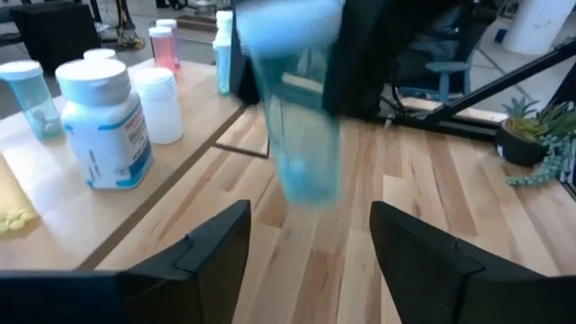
Starting at the white bottle at column 103, row 116 and applying the offset to the plant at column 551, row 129 twice, on which side of the plant do you land, left or right?
Right

Suppose the plant stays put and the white cylinder at column 155, row 80 gets nudged away from it. Seen from the camera, does the white cylinder at column 155, row 80 slide left or right?
Left

